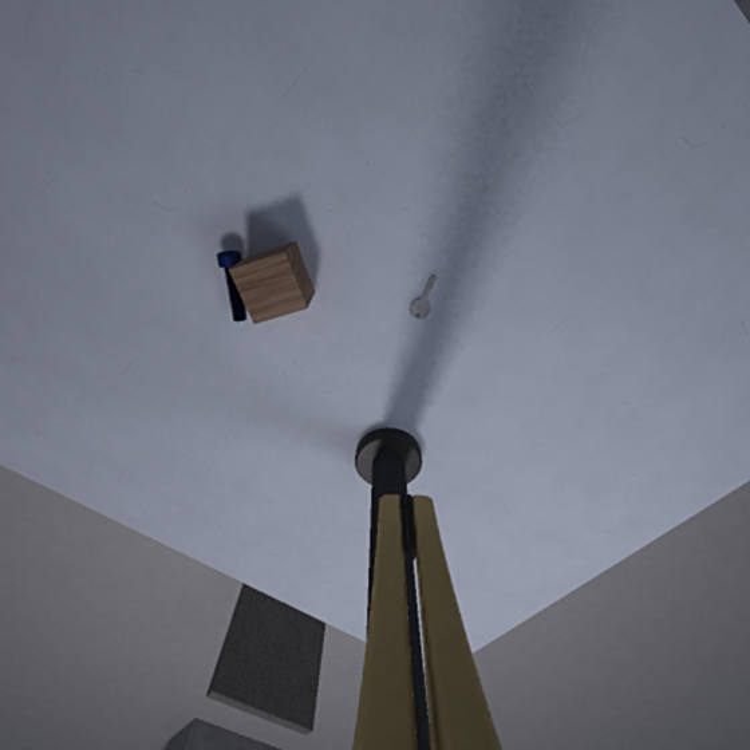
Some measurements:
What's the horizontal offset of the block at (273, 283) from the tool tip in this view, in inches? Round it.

left 4 in

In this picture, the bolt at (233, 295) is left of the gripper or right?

left

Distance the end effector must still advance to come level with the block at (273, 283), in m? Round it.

about 0.29 m

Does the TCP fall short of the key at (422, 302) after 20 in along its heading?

no

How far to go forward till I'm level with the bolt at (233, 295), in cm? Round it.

about 33 cm

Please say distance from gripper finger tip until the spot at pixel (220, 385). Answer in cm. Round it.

about 44 cm

